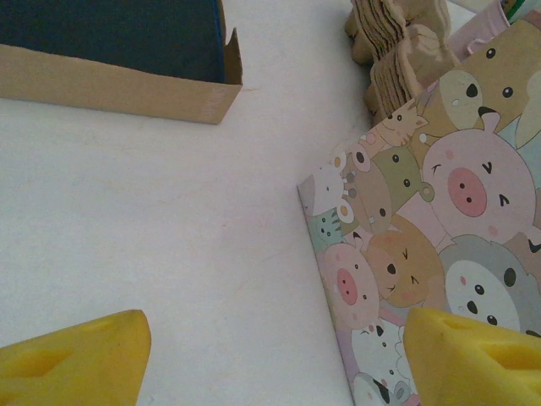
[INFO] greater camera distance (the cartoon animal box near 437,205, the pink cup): the pink cup
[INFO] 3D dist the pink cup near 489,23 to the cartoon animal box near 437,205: 356 millimetres
